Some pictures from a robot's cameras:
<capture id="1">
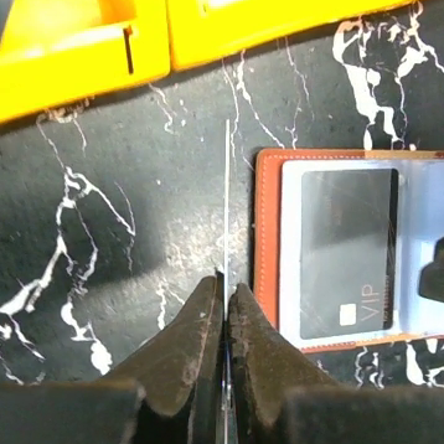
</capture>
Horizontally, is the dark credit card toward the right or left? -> right
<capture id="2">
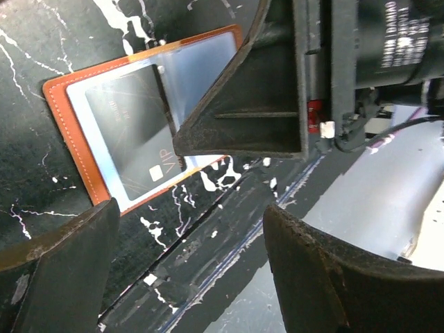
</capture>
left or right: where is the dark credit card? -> left
